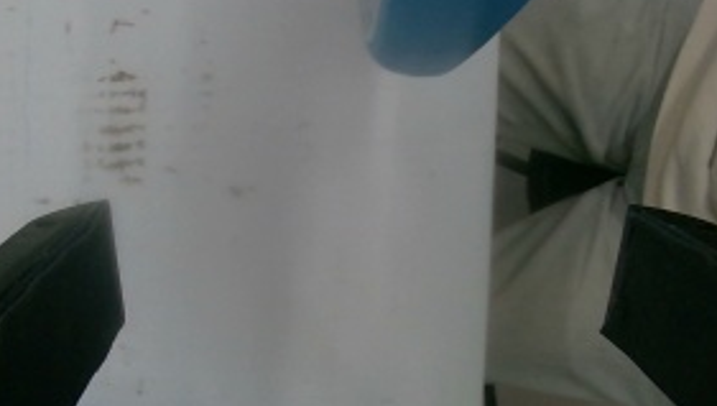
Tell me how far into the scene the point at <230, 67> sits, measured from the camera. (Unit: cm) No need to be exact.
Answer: 35 cm
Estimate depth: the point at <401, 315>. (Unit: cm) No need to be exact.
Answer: 36 cm
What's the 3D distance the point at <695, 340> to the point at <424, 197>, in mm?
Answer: 281 mm
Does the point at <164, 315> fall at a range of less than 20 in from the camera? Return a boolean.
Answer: True
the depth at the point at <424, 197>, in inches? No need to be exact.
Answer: 14 in
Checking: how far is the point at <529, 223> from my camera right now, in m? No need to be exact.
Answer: 0.55 m
